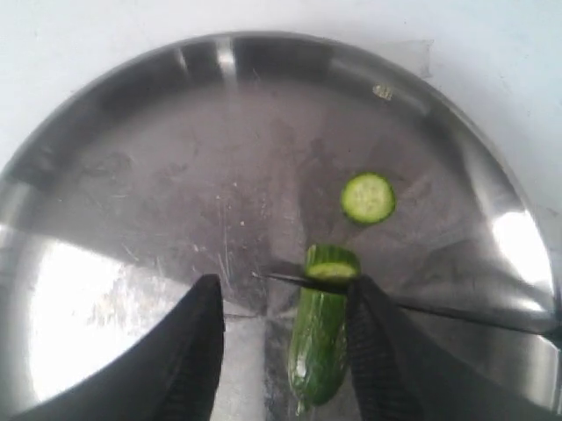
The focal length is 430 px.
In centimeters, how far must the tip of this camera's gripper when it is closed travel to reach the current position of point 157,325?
4.1

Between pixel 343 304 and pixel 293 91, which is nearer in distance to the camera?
pixel 343 304

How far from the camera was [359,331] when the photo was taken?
10.1 centimetres

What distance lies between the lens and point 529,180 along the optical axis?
0.21 meters

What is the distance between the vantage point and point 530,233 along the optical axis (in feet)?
0.68

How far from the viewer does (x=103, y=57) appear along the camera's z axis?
21.4 centimetres

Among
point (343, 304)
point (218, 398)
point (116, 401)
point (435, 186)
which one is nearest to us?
point (116, 401)

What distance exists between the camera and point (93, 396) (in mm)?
65

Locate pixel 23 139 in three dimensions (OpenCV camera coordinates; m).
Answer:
(-0.121, -0.024, 0.206)

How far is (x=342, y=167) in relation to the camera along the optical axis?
0.21 meters

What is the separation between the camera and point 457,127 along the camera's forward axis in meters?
0.21

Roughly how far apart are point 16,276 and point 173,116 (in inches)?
3.94

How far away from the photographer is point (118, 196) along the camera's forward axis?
199 mm

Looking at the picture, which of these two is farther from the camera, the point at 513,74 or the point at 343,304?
the point at 513,74

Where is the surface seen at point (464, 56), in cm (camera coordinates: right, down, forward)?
(9.3, -6.8, 22.0)

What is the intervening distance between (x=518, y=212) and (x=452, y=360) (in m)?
0.16

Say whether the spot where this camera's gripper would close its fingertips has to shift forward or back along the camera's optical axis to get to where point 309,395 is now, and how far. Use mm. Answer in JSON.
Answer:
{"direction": "forward", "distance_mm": 33}

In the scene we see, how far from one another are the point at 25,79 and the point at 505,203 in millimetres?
238

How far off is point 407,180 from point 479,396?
15.1 cm

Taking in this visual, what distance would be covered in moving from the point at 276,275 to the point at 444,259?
3.14 inches

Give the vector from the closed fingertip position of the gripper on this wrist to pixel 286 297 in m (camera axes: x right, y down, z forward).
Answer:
(0.001, 0.017, 0.077)

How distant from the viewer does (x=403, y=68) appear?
0.22 metres

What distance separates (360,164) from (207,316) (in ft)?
0.43

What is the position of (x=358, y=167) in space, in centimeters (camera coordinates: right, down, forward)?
(3.8, -1.1, 20.8)

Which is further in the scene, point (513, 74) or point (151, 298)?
point (513, 74)

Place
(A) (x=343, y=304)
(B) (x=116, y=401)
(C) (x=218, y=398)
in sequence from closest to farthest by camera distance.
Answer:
1. (B) (x=116, y=401)
2. (A) (x=343, y=304)
3. (C) (x=218, y=398)

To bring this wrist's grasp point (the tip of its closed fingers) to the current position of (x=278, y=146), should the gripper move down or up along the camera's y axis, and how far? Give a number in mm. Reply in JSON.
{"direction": "up", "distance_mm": 53}
